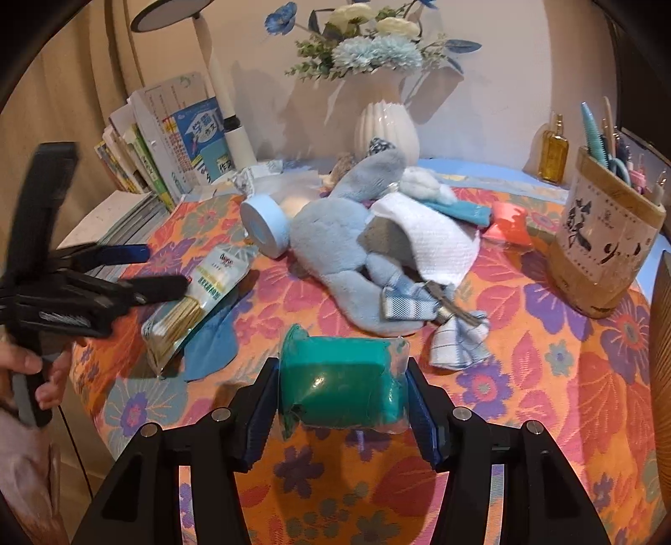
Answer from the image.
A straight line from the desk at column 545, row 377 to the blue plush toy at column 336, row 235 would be 19 centimetres long.
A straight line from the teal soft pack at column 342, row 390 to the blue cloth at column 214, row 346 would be 15 centimetres long.
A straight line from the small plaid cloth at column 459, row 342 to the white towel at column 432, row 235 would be 8 centimetres long.
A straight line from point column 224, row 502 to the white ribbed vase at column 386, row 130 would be 36 centimetres long.
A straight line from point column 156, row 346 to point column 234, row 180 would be 27 centimetres long.
